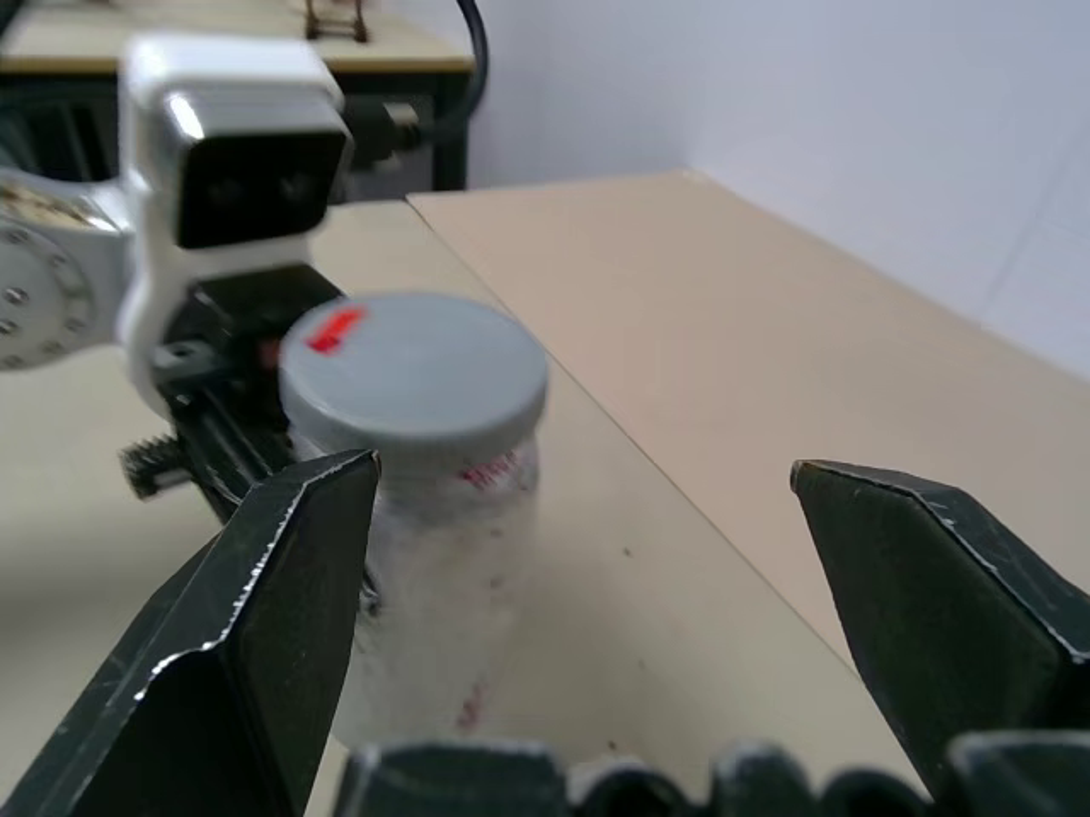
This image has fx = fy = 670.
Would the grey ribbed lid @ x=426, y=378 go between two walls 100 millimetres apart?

yep

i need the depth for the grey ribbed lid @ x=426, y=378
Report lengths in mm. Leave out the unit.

124

